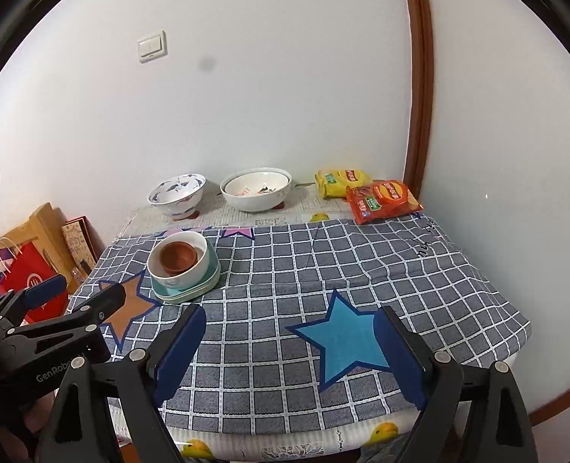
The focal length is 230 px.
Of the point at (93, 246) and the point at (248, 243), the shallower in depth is the point at (248, 243).
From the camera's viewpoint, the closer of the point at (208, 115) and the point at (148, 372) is the point at (148, 372).
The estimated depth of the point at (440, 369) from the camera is 0.060 meters.
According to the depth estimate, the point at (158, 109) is 0.564 meters from the camera.
